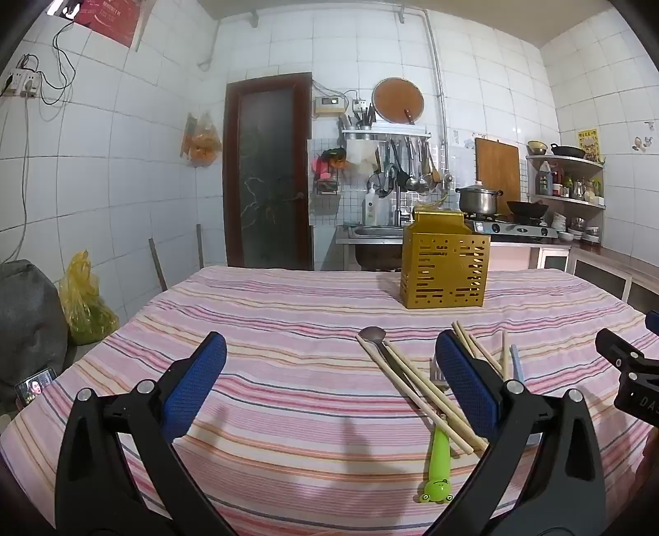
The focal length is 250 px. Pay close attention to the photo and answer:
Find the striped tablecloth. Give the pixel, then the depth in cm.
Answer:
(288, 412), 19.8 cm

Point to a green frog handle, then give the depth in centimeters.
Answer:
(438, 466), 12.6 centimeters

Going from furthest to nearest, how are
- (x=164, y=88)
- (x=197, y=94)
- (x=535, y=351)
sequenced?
(x=197, y=94)
(x=164, y=88)
(x=535, y=351)

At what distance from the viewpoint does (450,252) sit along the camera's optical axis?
1.288ft

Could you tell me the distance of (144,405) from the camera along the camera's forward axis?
0.05 meters

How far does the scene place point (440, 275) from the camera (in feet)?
1.32

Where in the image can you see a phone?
(35, 390)

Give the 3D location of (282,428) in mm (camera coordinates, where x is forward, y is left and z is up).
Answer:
(179, 39, -140)

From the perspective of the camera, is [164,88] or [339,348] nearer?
[339,348]

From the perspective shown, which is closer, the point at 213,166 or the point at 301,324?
the point at 301,324

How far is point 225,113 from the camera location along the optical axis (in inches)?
61.46

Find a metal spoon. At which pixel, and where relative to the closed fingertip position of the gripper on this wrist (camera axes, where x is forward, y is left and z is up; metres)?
(372, 333), offset (0.207, -0.060, -0.063)

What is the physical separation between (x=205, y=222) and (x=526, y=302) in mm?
1957

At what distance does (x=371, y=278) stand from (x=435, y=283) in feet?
0.59

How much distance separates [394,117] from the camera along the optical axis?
150.5 centimetres

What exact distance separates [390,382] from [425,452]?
9.6cm

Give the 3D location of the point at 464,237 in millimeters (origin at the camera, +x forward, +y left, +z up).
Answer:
(385, -227, 42)

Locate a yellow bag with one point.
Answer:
(84, 305)

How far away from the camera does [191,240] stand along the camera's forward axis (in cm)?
167.5

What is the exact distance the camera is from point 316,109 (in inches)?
59.50

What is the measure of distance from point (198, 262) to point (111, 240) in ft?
2.90

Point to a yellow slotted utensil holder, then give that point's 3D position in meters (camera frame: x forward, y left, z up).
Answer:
(446, 270), at (0.401, -0.198, -0.014)

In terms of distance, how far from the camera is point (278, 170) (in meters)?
1.67
